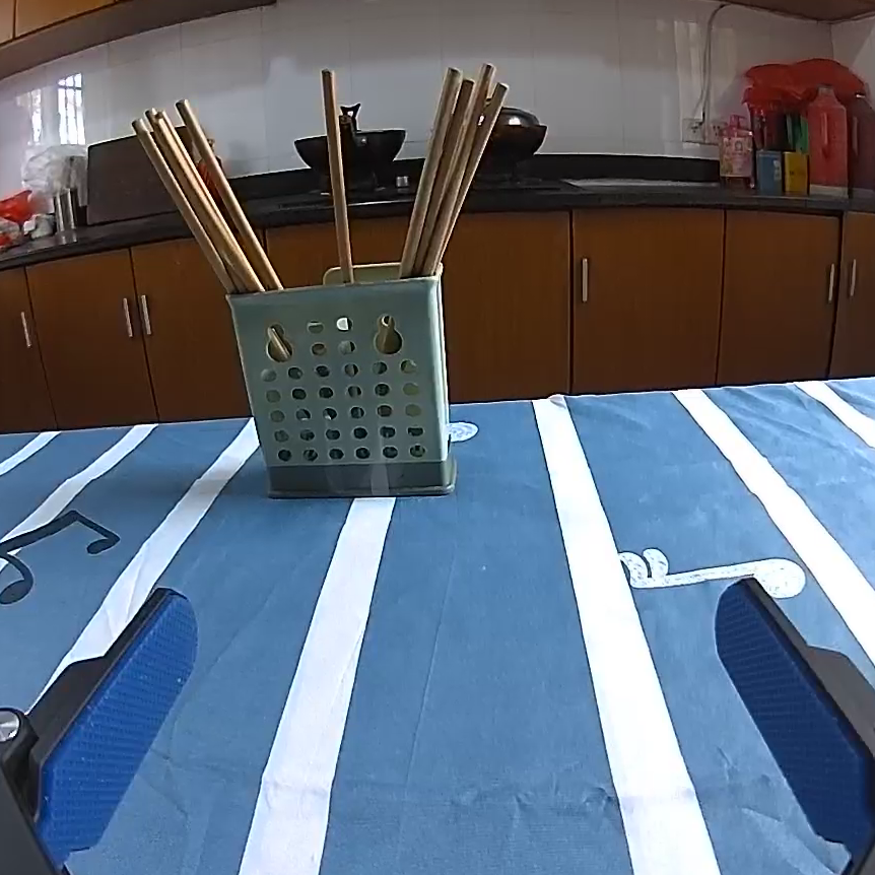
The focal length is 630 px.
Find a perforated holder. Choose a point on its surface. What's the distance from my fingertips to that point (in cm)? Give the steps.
Where the fingertips would meet: pixel (463, 583), depth: about 12.9 cm
Perforated holder: pixel (343, 366), depth: about 38.2 cm
Forward = object depth - fingertip depth = 38.2 - 12.9 = 25.3 cm
Right of the fingertips: about -7.2 cm
Down from the fingertips: about -6.3 cm
Total distance = sqrt(forward^2 + right^2 + down^2) = sqrt(25.3^2 + (-7.2)^2 + (-6.3)^2) = 27.0 cm
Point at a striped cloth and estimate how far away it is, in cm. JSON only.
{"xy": [461, 801], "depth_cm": 19.3}
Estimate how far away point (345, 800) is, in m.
0.195
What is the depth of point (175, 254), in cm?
145.4
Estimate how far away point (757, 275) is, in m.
1.515
